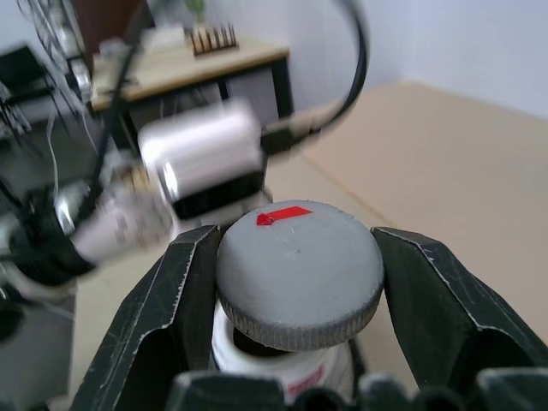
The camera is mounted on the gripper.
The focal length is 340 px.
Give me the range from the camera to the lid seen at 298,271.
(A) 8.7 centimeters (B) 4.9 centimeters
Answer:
(A) 8.7 centimeters
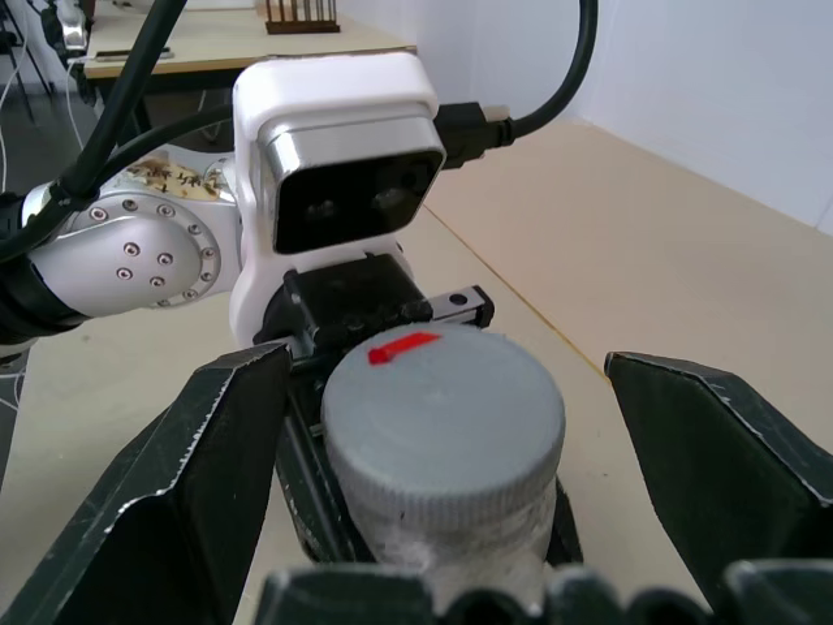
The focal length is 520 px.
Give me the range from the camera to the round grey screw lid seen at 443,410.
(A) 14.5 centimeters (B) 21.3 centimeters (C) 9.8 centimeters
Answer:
(C) 9.8 centimeters
